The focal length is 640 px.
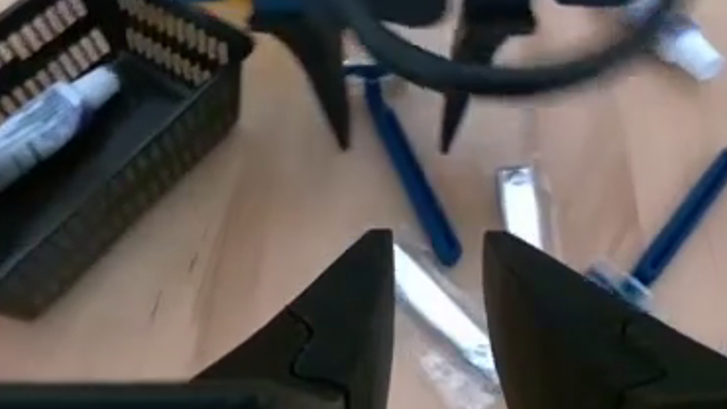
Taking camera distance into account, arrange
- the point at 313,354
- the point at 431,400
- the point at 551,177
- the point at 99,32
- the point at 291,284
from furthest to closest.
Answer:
the point at 99,32 > the point at 551,177 > the point at 291,284 > the point at 431,400 > the point at 313,354

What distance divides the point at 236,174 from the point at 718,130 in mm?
237

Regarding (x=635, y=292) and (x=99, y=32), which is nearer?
(x=635, y=292)

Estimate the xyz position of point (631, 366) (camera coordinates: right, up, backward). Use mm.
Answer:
(26, -16, -62)

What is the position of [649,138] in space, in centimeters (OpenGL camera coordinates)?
(14.1, 3.2, -30.6)

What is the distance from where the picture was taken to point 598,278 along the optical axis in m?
0.250

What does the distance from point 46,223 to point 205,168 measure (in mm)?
74

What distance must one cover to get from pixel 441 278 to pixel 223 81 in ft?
0.407

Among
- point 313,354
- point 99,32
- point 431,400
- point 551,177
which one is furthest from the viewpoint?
point 99,32

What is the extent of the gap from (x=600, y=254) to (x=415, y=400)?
0.335ft

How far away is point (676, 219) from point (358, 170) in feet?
0.472

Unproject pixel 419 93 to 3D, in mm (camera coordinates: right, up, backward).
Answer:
(29, 58, -325)

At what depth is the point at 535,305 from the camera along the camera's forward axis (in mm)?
78

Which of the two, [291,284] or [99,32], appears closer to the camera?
[291,284]

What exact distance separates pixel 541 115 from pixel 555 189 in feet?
0.144

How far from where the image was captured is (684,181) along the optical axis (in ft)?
0.962

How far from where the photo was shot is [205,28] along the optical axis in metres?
0.286

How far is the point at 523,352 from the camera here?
8.4 centimetres

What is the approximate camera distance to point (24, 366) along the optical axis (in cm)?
25.9

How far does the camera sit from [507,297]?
0.292 ft

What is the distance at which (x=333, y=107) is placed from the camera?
0.277 meters

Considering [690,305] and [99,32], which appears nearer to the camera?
[690,305]

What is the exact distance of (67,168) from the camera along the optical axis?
30.8 cm
